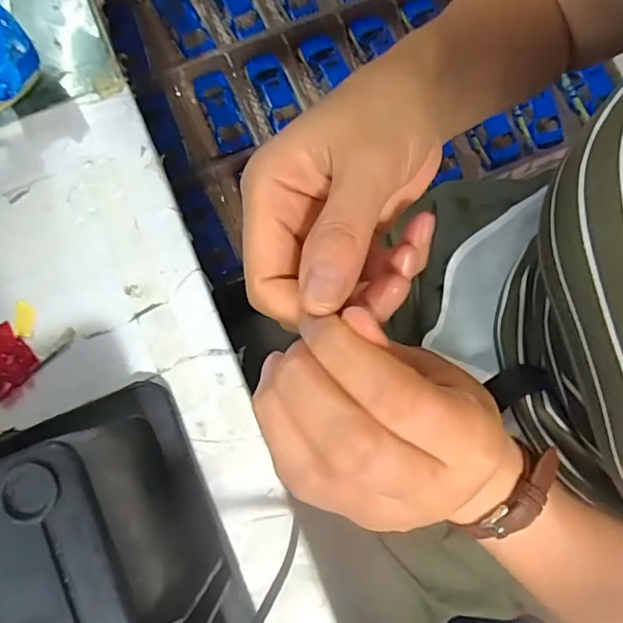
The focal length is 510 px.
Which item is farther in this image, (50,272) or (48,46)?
(48,46)

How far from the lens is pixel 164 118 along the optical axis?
685 millimetres

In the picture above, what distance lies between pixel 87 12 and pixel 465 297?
1.086ft

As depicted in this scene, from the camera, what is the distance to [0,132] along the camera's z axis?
11.69 inches

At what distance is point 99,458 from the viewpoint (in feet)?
0.671

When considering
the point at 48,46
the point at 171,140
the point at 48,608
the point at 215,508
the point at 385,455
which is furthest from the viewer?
the point at 171,140

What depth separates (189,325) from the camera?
0.278 meters

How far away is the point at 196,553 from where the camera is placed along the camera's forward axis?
244 mm

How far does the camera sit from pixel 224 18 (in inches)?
28.70

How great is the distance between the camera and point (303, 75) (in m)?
0.727

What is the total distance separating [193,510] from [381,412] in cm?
15.3

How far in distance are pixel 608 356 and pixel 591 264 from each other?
42mm

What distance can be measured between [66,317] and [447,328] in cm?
29.7

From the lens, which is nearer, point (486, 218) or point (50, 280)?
point (50, 280)

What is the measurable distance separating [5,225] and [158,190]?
0.283 feet

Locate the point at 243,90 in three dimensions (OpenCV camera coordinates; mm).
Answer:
(-95, -312, 725)

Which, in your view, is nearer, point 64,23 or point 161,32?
point 64,23

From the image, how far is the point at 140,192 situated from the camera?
11.45 inches

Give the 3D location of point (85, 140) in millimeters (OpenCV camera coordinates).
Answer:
(-130, -99, 296)

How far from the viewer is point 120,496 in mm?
204

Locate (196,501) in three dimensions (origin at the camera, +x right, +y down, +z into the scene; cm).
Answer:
(-5.8, 9.5, 25.7)

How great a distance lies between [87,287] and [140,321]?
35 millimetres

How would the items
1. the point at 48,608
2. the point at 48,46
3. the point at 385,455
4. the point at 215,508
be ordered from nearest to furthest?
the point at 385,455, the point at 48,608, the point at 215,508, the point at 48,46
